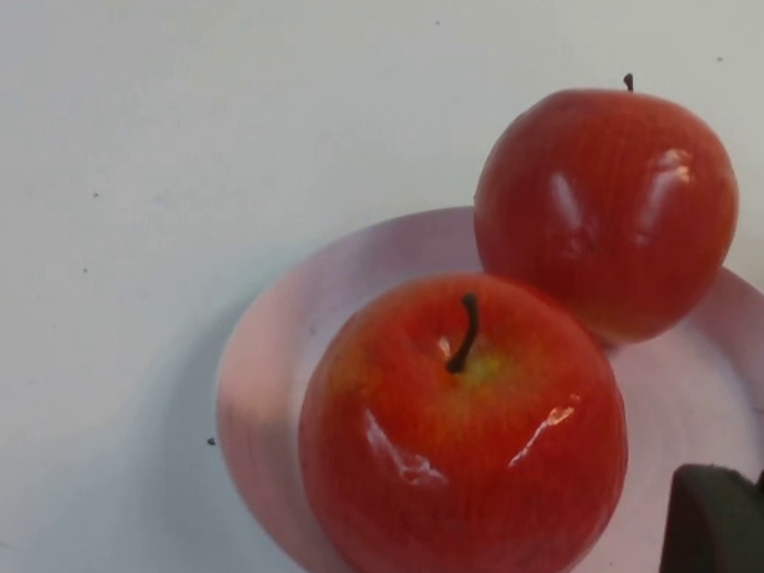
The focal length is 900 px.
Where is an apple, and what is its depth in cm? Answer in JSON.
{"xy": [460, 430], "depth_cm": 18.8}
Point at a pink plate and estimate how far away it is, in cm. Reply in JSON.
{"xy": [733, 389], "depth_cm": 29.0}
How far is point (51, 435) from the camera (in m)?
0.282
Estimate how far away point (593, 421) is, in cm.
19.7
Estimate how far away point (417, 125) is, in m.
0.424
